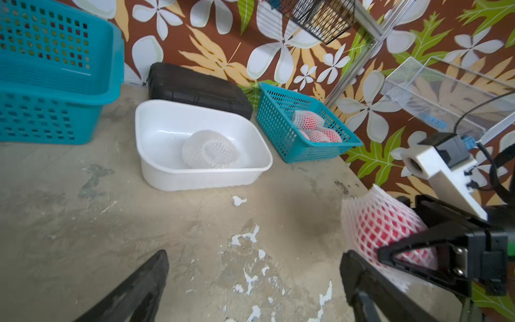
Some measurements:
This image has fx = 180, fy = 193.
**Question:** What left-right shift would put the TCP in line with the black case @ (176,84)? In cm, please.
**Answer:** left: 17.1 centimetres

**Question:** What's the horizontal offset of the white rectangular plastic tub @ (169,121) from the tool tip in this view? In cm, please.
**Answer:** left: 17.3 centimetres

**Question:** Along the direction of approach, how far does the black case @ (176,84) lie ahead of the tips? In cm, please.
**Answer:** 35.0 centimetres

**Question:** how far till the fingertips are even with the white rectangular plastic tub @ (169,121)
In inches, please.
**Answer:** 11.4 inches

